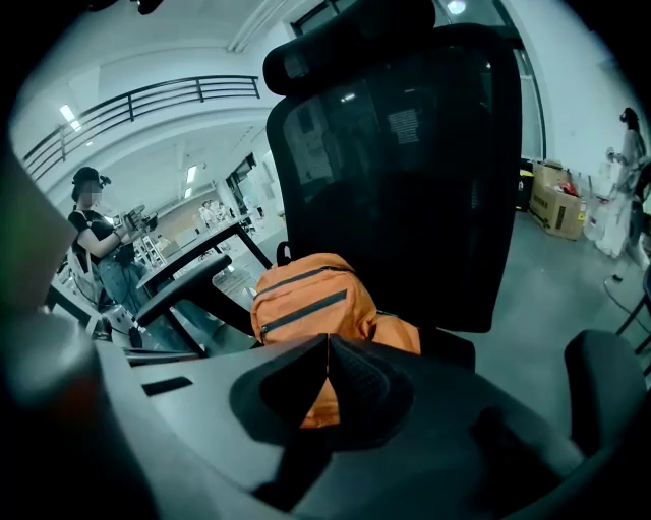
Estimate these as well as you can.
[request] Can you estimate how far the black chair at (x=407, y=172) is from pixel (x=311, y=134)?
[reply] Roughly 205 mm
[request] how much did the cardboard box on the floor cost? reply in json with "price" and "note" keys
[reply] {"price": null, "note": "can't tell what the box cost from a photo"}
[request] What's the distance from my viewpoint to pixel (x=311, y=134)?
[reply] Roughly 256 mm
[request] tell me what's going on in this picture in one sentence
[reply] a gripper is in front of a black mesh office chair with an orange bag on its seat, in a big indoor space with a person in a cap standing off to the left.
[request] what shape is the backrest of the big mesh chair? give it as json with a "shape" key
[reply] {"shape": "roughly rectangular with rounded corners"}
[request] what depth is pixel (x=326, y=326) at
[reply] Roughly 231 mm
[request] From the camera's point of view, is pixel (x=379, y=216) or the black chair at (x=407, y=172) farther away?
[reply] Pixel (x=379, y=216)
